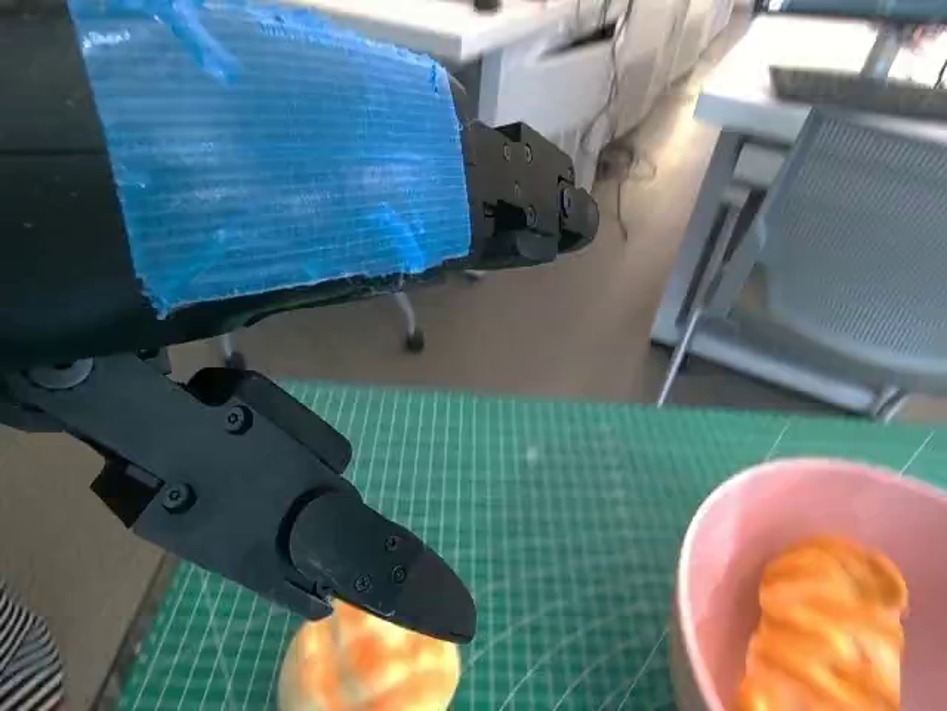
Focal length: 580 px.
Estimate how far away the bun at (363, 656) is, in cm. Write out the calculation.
Physical size ≈ 7.7 cm
Edges: (286, 656), (459, 656)
Size in pixels = 459 - 286 = 173 px
Distance from the camera = focal length * physical size / size in pixels = 580 * 7.7 / 173 = 25.8 cm
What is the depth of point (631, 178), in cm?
234.1
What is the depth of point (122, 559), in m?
0.958
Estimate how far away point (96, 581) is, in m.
0.927
